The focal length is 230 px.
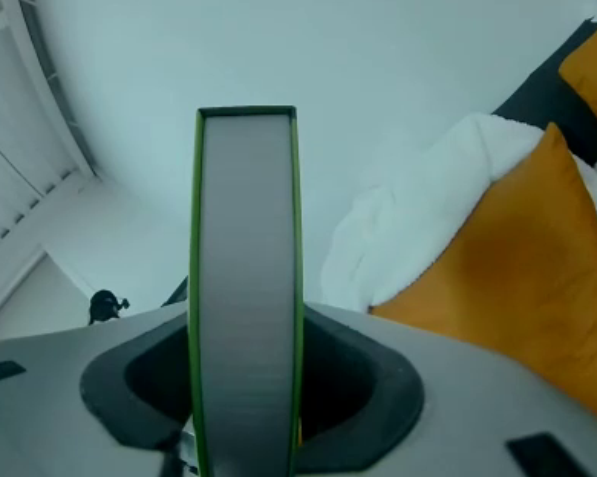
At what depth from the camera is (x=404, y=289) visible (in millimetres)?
460

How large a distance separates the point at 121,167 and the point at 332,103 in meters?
1.895

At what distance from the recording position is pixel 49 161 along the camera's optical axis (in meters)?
1.397

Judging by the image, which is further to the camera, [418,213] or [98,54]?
[98,54]

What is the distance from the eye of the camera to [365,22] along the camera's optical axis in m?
0.295

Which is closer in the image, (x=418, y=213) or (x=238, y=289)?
(x=238, y=289)

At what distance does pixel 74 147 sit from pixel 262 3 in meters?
2.382

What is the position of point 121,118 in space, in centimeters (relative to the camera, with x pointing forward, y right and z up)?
(90.0, -95.3, 62.6)

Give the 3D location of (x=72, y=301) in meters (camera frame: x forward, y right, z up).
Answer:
(1.726, -2.252, -0.811)

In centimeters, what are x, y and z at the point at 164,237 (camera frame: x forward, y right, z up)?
(212.6, -135.6, -3.8)

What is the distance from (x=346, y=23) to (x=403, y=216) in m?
0.381

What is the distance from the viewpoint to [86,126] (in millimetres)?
1228

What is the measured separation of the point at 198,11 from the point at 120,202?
2384 millimetres

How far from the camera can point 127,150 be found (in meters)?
1.184

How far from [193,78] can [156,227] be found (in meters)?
1.989

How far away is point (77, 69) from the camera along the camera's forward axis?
2.264 ft

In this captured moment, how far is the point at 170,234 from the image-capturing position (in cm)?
215.1

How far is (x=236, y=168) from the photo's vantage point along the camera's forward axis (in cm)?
8.3

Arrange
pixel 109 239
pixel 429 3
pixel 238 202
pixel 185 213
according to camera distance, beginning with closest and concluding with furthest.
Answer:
pixel 238 202
pixel 429 3
pixel 185 213
pixel 109 239

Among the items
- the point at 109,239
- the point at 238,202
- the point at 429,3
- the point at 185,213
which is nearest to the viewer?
the point at 238,202

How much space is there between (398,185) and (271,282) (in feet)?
1.565

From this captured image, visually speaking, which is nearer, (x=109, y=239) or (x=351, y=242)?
(x=351, y=242)

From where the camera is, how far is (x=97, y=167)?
190.2cm
